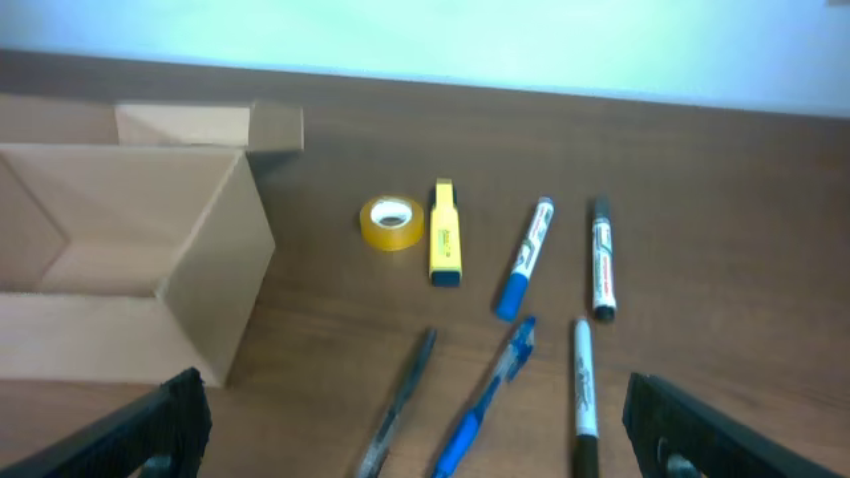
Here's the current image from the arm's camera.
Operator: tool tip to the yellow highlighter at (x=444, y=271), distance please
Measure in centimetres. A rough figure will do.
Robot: Around 25 cm, I'd say.
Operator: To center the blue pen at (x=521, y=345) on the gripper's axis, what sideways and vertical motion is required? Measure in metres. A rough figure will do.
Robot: You'd move 0.07 m right and 0.12 m down.
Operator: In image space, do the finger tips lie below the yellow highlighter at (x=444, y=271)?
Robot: Yes.
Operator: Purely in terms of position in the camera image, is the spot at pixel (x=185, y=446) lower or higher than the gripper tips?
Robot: In the camera image, the spot at pixel (x=185, y=446) appears lower than the gripper tips.
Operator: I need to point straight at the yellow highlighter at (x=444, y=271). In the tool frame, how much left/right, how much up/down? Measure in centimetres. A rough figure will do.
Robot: Move 2 cm right and 10 cm down.
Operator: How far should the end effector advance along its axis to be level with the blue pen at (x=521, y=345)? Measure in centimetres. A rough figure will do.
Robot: 17 cm in the pointing direction.
